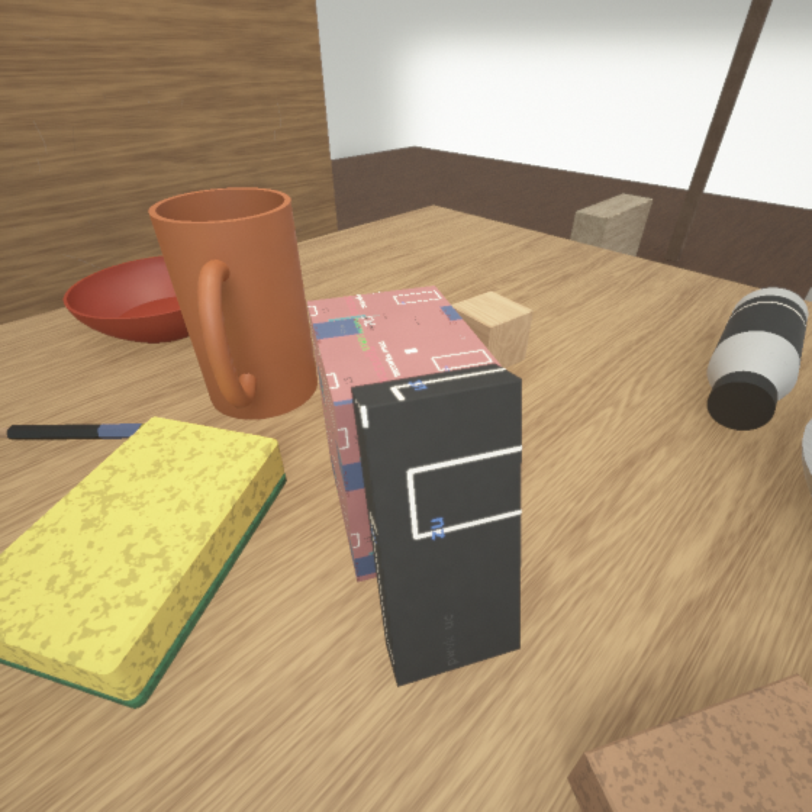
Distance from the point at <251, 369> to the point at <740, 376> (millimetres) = 262mm
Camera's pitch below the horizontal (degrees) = 38°
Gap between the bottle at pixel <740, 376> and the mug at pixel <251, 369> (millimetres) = 228mm
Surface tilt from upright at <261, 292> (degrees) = 0°
